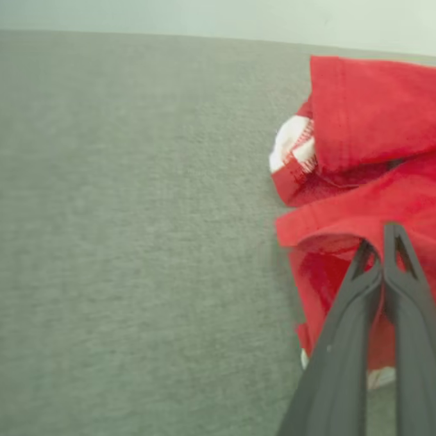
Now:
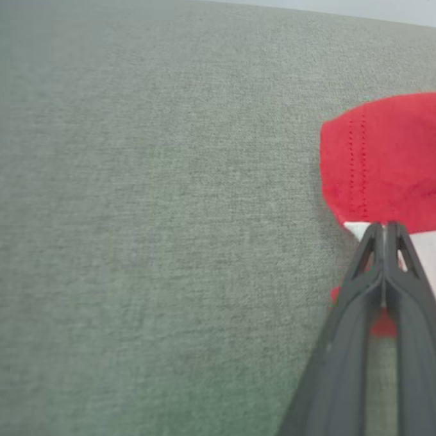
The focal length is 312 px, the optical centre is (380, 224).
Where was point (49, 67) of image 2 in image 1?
out of view
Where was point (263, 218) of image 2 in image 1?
[71, 214]
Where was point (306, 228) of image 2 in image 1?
[112, 219]
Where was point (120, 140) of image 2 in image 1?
out of view
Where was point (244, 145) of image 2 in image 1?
[68, 153]
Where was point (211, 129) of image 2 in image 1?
[38, 142]
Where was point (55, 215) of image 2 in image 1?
out of view
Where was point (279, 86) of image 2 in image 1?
[119, 101]
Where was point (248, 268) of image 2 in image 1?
[47, 256]
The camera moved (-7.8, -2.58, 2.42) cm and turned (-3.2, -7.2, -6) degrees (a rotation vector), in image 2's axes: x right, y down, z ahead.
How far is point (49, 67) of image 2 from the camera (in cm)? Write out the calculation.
Match in image 1: out of view, so can't triangulate
Estimated depth ≈ 17.0 cm
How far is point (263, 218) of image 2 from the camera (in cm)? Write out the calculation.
Match in image 1: (71, 214)
Lens distortion: too large to triangulate
Estimated depth ≈ 13.6 cm
